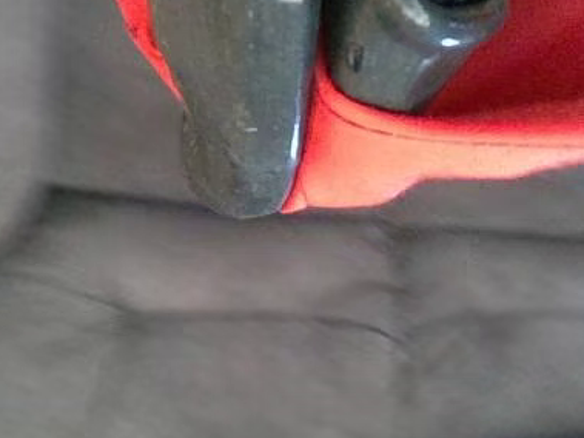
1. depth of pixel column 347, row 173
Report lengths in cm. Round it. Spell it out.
Eight centimetres.
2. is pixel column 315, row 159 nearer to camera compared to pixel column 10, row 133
Yes.
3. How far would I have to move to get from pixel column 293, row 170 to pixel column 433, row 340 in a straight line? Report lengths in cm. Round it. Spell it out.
Eighty-one centimetres.
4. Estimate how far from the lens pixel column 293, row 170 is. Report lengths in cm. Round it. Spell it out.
Eight centimetres.
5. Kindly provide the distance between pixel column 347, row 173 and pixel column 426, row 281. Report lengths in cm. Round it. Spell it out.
Eighty-one centimetres.
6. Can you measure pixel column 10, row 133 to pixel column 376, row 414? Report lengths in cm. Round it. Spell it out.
Fifty-six centimetres.
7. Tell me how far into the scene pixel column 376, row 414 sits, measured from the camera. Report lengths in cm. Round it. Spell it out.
Seventy-nine centimetres.
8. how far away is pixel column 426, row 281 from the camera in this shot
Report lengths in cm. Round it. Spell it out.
Eighty-six centimetres.
